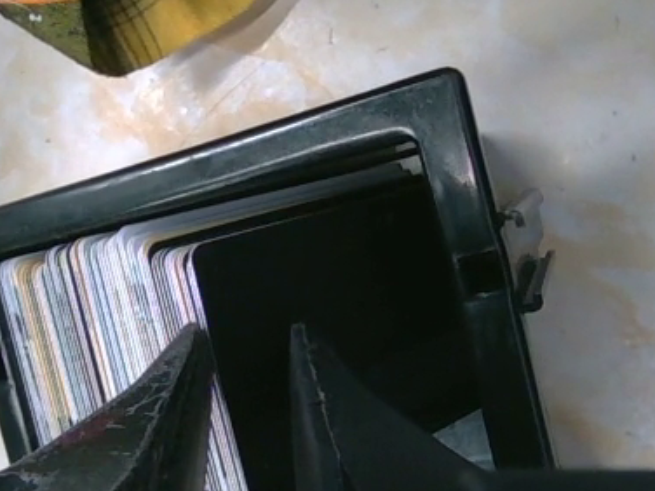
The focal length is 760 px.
foreground pick, the spot at [173, 44] vs the spot at [124, 383] - the spot at [124, 383]
depth reading for the spot at [506, 23] - 8 in
the spot at [135, 178] distance to camera - 6 in
viewer distance to the spot at [28, 295] - 6 in
